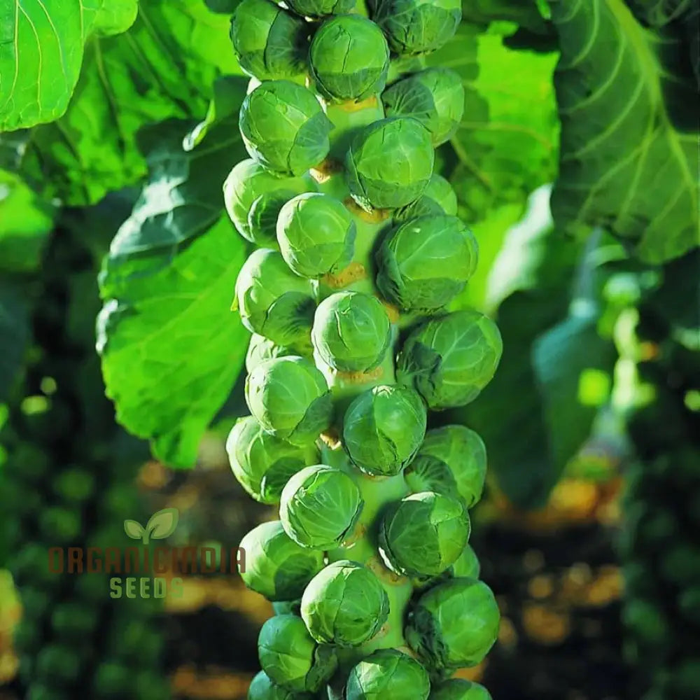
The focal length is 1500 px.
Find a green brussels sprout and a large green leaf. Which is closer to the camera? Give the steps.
Green brussels sprout: at (451, 358), depth ≈ 50.7 cm
Large green leaf: at (176, 295), depth ≈ 66.6 cm
Comparison: 50.7 < 66.6
Closer to the camera: green brussels sprout
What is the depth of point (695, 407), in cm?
95.2
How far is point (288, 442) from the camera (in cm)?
51.0
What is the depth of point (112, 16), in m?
0.534
